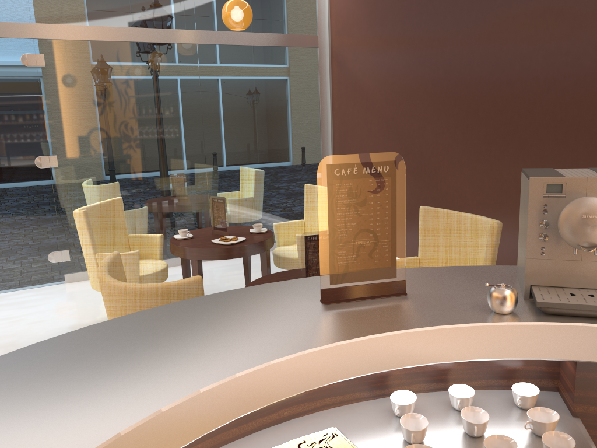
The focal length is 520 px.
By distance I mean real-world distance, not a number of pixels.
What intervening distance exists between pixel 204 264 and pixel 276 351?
5.03m

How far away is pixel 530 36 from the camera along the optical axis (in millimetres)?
3677

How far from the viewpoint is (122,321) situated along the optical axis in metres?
1.39

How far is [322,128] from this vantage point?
6.63m

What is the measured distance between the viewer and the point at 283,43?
245 inches

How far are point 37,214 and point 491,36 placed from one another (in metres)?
4.60

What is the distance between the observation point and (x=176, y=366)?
3.65 ft

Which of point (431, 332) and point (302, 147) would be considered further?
point (302, 147)

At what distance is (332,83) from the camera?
255 inches

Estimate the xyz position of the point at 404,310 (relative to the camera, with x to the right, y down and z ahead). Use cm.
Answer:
(28, 23, 139)

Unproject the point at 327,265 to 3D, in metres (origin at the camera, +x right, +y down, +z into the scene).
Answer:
(0.08, 0.12, 1.46)

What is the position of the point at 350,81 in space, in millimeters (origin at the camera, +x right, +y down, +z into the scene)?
(611, -1688, 6121)

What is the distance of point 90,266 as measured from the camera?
4.04m

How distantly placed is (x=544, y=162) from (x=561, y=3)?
3.42ft

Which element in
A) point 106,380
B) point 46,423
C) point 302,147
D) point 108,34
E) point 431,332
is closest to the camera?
point 46,423

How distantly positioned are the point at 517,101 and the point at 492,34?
0.60 metres

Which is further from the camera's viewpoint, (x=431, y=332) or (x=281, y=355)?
(x=431, y=332)

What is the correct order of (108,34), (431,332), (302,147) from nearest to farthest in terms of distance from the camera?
(431,332) → (108,34) → (302,147)

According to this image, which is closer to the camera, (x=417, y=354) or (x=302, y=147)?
(x=417, y=354)

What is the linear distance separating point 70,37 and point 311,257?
154 inches

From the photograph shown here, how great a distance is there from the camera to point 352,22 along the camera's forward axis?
5931 mm

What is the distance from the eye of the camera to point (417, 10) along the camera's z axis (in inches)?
193

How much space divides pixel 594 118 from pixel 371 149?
9.44 feet
